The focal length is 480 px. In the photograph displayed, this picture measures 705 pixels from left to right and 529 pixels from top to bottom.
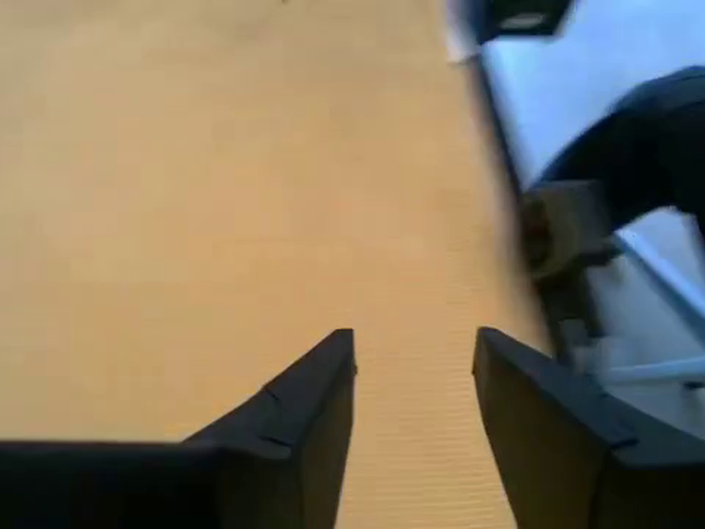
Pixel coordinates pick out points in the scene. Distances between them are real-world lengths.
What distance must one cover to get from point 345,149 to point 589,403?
273 millimetres

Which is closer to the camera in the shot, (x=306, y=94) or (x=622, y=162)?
(x=622, y=162)

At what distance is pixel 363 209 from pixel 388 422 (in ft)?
0.42

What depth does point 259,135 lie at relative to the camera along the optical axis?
0.32 metres

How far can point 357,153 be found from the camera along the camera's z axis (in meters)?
0.32

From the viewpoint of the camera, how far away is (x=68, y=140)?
1.008 ft

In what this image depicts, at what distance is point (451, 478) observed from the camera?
0.23m

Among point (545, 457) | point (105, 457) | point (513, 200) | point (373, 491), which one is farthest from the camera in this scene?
point (513, 200)

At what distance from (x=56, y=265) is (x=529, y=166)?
0.994ft

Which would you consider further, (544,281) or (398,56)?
(398,56)

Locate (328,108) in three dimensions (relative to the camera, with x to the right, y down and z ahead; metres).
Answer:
(-0.017, -0.110, 0.334)

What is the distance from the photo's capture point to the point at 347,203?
30.1 cm

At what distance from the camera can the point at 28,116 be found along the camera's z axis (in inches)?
12.32

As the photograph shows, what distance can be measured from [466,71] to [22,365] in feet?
1.13

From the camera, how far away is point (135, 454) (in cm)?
3.5

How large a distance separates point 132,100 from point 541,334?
0.30 m

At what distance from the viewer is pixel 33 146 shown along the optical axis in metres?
0.30

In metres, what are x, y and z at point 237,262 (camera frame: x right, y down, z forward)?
(-0.067, -0.001, 0.279)

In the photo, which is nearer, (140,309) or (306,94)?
(140,309)

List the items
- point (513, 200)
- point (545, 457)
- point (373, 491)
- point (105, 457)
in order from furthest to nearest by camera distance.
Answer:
point (513, 200)
point (373, 491)
point (545, 457)
point (105, 457)

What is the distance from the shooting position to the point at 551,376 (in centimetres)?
7.7

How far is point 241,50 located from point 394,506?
319 millimetres

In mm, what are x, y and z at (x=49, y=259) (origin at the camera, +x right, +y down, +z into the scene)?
(-173, -3, 271)
